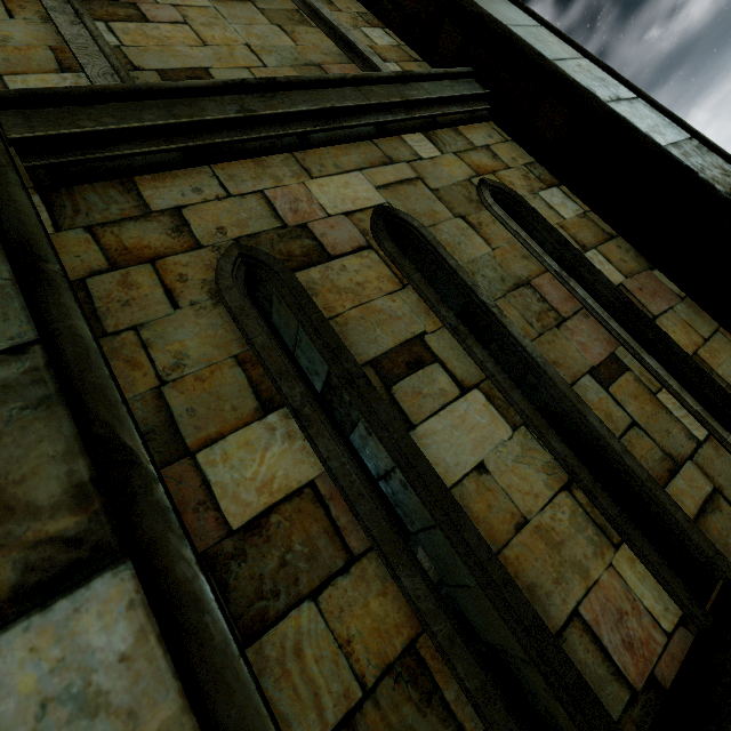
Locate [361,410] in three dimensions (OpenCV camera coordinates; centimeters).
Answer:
(-2, 20, 161)

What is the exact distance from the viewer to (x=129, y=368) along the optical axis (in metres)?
1.43

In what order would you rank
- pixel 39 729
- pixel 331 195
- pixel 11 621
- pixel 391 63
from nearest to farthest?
pixel 39 729
pixel 11 621
pixel 331 195
pixel 391 63

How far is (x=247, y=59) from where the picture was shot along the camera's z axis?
2770 mm

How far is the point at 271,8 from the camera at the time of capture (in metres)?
3.30

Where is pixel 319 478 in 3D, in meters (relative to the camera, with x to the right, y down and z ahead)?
(-0.18, 0.43, 1.41)

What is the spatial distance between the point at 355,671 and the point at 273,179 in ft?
7.77

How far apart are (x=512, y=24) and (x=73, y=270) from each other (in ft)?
12.4

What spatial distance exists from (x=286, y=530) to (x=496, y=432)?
40.1 inches

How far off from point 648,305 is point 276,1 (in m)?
4.15

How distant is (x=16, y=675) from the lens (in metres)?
0.61

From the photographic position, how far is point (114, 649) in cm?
66

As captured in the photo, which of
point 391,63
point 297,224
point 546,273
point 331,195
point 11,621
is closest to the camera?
point 11,621

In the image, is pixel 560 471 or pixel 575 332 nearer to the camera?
pixel 560 471

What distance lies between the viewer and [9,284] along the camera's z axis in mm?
931

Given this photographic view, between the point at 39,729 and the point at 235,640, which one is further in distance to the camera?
the point at 235,640

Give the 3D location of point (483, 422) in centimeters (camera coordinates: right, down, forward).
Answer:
(55, 27, 172)

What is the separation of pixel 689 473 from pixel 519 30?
11.6ft

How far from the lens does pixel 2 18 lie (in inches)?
90.3

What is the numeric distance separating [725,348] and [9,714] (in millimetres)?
3615

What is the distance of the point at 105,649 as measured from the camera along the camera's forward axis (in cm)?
65

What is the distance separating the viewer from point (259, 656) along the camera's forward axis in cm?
111

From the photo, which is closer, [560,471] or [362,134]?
[560,471]
